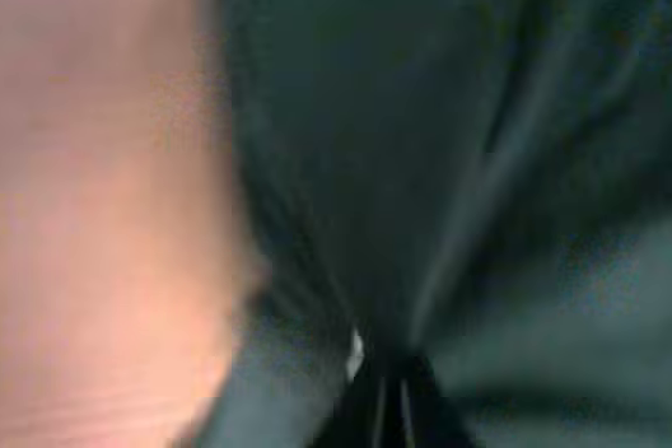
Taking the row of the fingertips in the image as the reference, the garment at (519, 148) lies above it.
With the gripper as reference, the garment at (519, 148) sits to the right.
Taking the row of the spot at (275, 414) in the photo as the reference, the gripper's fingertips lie above it.
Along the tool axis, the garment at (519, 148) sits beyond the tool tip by 13.5 centimetres.
